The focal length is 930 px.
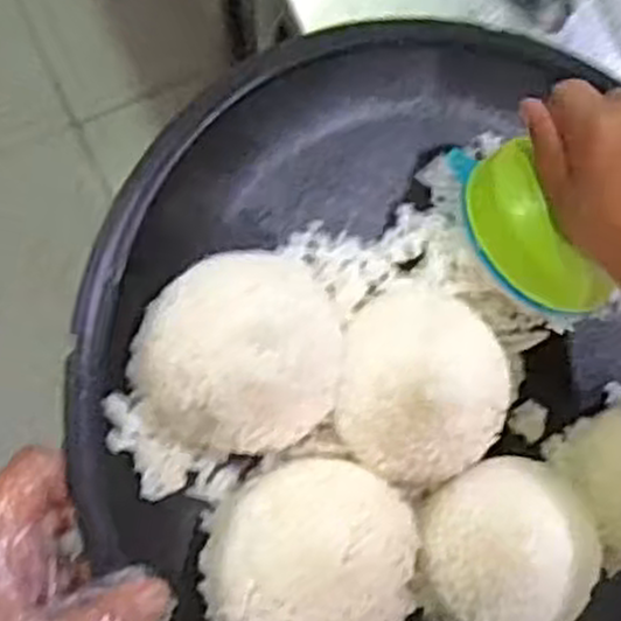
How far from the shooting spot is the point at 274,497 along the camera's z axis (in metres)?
0.375

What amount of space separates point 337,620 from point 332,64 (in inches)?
9.81

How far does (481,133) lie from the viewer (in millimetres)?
455

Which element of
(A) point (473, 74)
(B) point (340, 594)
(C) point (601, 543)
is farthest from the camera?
(A) point (473, 74)

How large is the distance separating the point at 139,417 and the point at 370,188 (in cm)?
15.2

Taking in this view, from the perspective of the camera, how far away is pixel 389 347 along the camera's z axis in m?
0.388

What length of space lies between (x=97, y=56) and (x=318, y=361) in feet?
3.886

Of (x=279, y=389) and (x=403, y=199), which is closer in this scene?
(x=279, y=389)

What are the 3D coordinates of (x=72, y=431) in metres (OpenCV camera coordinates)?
(-0.089, 0.046, 0.368)

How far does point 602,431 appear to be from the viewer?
0.431 metres

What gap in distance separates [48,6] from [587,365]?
3.917 feet

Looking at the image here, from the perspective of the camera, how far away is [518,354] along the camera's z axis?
17.06 inches

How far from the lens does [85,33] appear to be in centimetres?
143.9

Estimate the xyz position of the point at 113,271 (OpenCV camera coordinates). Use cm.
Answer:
(-7.6, -1.5, 37.9)

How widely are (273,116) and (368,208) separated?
0.061m

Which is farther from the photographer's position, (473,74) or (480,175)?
(473,74)

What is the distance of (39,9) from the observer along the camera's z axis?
1.415 m

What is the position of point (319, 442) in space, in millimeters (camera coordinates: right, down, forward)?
(4, 57, 403)

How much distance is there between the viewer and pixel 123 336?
385 mm

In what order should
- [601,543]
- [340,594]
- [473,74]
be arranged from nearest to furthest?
[340,594] → [601,543] → [473,74]

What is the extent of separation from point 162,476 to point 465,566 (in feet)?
0.428

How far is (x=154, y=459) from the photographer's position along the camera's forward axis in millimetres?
387

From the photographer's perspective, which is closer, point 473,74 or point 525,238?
point 525,238
